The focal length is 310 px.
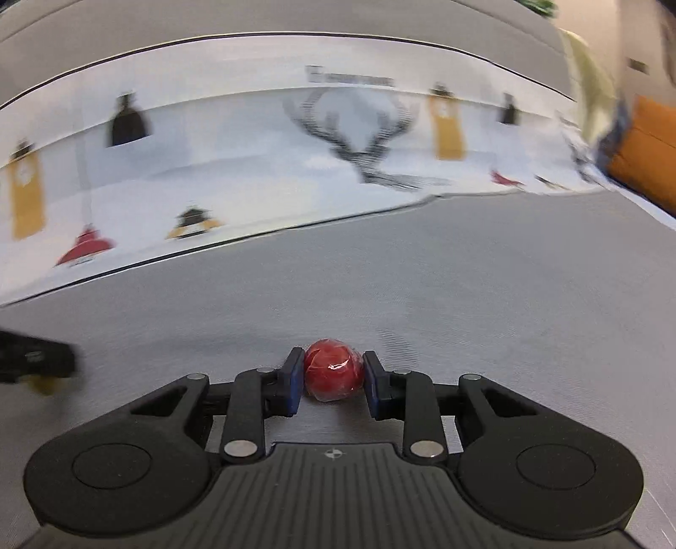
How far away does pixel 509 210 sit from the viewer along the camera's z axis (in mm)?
344

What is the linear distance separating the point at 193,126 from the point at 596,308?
45.2cm

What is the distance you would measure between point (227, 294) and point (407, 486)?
0.626ft

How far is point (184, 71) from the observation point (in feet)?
0.941

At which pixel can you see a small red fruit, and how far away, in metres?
(334,375), 0.123 metres

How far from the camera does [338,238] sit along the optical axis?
0.278 metres

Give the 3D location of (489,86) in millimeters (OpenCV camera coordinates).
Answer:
(272, -349, 432)

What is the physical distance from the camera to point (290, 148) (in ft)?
1.214

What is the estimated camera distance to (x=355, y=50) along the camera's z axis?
351 millimetres

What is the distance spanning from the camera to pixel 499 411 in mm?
75

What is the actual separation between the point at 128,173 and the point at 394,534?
406 millimetres

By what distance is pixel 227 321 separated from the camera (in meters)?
0.192

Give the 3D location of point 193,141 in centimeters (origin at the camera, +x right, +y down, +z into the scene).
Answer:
(-16.9, -16.9, 32.2)

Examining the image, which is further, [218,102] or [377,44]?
[377,44]

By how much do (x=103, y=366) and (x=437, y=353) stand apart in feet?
0.662

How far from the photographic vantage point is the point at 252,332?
0.184 meters

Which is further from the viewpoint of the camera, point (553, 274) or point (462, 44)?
point (462, 44)

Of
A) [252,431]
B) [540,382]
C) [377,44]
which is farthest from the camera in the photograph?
[377,44]
